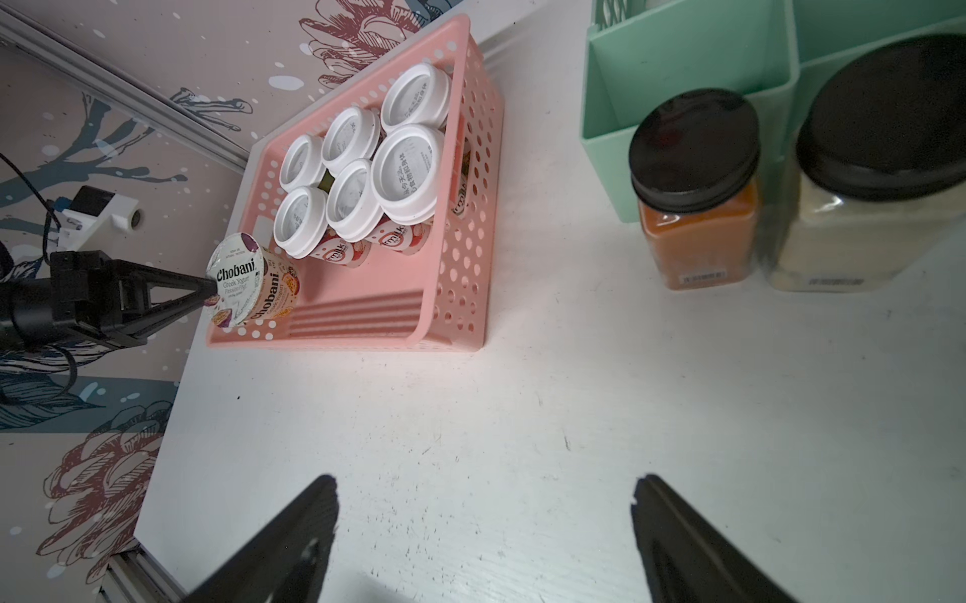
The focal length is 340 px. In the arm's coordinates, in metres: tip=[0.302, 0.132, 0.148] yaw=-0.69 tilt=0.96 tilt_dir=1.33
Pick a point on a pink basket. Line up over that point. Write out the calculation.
Pink basket: at (404, 300)
Spot straight below the gripper: (606, 464)
Error right in the picture: about -0.179 m
Error up in the picture: about 0.132 m
Picture right, in the arm's axes = (cos(yaw), sin(yaw)) = (cos(-0.69), sin(-0.69)) = (0.771, -0.637)
Picture up, in the arm's axes = (-sin(yaw), cos(yaw)) = (0.637, 0.771)
Move = error right * picture right + error up * picture up = -0.179 * (0.771, -0.637) + 0.132 * (0.637, 0.771) = (-0.054, 0.216) m
Target = tip + move = (0.302, 0.132) + (-0.054, 0.216) = (0.248, 0.348) m
Length of the move = sqrt((-0.054)^2 + 0.216^2) = 0.223 m
Lined up to begin with (within 0.02 m)? 0.223 >= 0.02, so no
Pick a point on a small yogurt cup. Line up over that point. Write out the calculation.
Small yogurt cup: at (256, 279)
Spot straight below the gripper: (606, 464)
Error right in the picture: about -0.327 m
Error up in the picture: about 0.158 m
Picture right, in the arm's axes = (cos(yaw), sin(yaw)) = (cos(-0.69), sin(-0.69)) = (0.771, -0.637)
Picture up, in the arm's axes = (-sin(yaw), cos(yaw)) = (0.637, 0.771)
Move = error right * picture right + error up * picture up = -0.327 * (0.771, -0.637) + 0.158 * (0.637, 0.771) = (-0.151, 0.330) m
Target = tip + move = (0.302, 0.132) + (-0.151, 0.330) = (0.151, 0.462) m
Length of the move = sqrt((-0.151)^2 + 0.330^2) = 0.363 m
Lined up to begin with (within 0.02 m)? 0.363 >= 0.02, so no
